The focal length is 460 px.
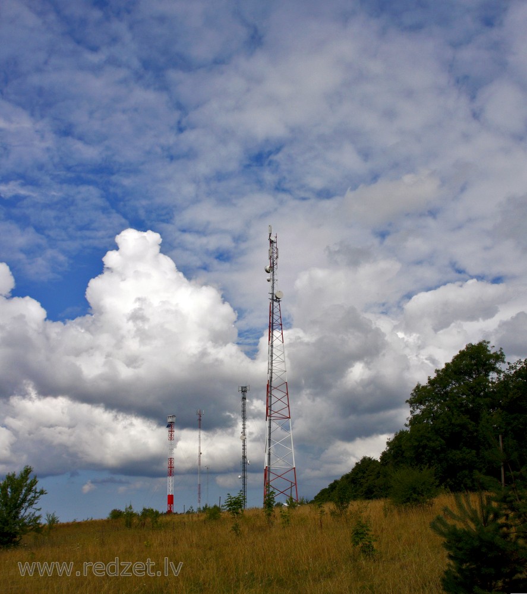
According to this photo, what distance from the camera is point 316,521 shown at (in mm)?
16250

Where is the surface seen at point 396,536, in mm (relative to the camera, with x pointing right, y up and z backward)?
(3766, -6767, -12969)

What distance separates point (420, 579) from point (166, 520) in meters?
16.3

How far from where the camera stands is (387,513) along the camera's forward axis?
1775 cm

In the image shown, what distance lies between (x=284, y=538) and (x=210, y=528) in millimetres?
4207

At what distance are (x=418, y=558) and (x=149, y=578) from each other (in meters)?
5.81

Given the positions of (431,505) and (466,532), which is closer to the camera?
(466,532)

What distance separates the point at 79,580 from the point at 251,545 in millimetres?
4492

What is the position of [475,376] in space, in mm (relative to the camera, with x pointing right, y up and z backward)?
(17399, -6506, -37594)

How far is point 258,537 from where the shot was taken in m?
13.5

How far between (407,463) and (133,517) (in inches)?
947

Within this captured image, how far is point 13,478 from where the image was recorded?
64.5 ft

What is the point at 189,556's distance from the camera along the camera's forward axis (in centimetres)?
1130

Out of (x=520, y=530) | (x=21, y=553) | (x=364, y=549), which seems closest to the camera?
(x=520, y=530)

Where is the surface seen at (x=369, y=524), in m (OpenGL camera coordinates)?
(3.35, -7.22, -14.52)

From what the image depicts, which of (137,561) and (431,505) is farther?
(431,505)

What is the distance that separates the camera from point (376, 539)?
11.4 metres

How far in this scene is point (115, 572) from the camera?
1029 cm

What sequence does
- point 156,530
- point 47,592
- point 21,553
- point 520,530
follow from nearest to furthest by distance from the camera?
point 520,530, point 47,592, point 21,553, point 156,530

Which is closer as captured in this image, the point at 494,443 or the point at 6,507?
the point at 494,443

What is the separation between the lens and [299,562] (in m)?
10.4

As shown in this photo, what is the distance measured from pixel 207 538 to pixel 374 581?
22.5 ft

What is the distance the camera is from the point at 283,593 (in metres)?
8.43
